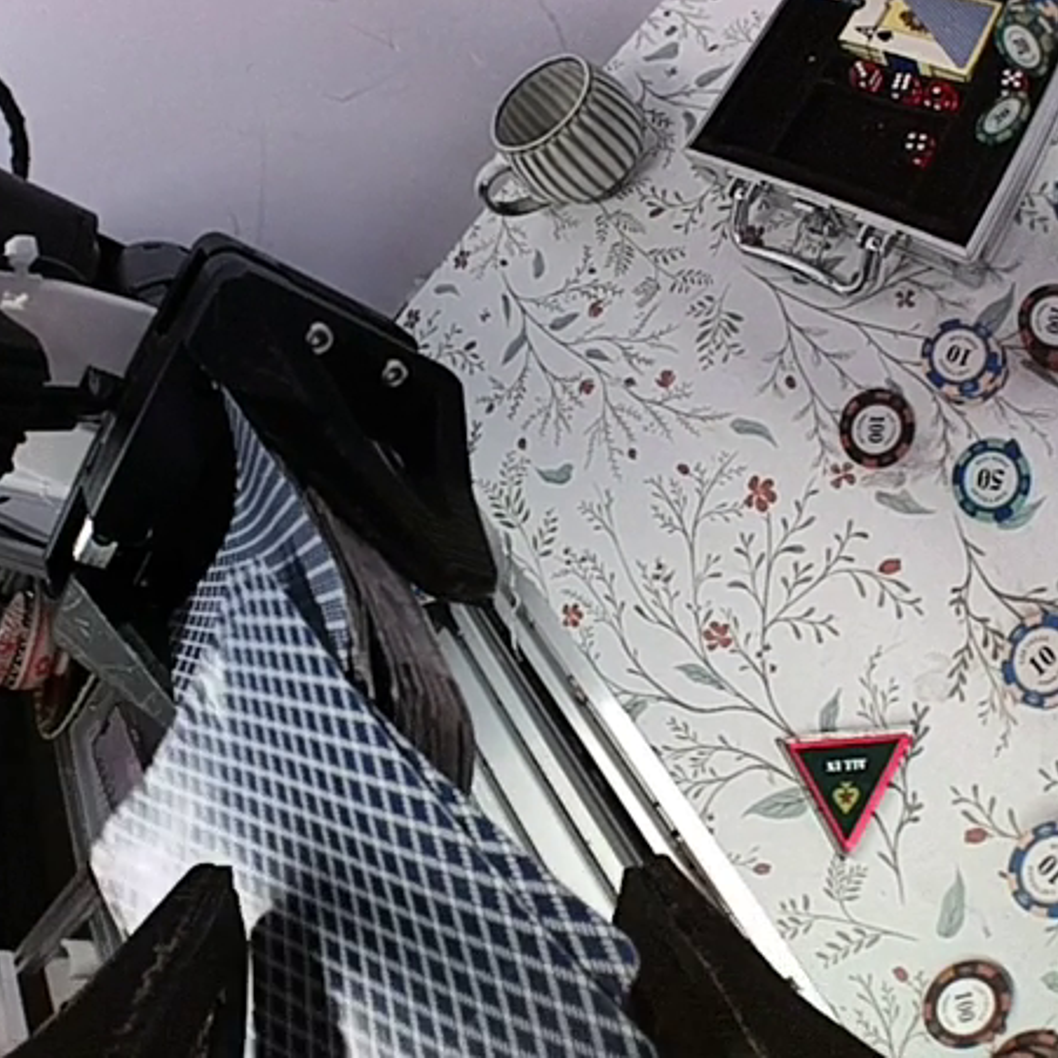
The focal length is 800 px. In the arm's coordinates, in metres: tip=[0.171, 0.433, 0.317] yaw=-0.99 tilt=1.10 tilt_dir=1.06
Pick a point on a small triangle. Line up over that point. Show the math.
Small triangle: at (845, 770)
Spot straight below the gripper: (430, 900)
Offset right in the picture ≈ -0.018 m (as if seen from straight overhead; perspective puts the point's pixel right of the landing spot)
Offset up in the picture ≈ 0.031 m
Picture right, in the arm's axes = (cos(yaw), sin(yaw)) = (cos(-0.99), sin(-0.99)) = (0.549, -0.836)
Picture up, in the arm's axes = (-sin(yaw), cos(yaw)) = (0.836, 0.549)
Move = offset right × picture right + offset up × picture up = -0.018 × (0.549, -0.836) + 0.031 × (0.836, 0.549) = (0.016, 0.032) m
Target = tip + move = (0.171, 0.433) + (0.016, 0.032) = (0.187, 0.465) m
Length of the move = √(0.016² + 0.032²) = 0.036 m
Lined up before moving (within 0.02 m)? 0.036 ≥ 0.02, so no
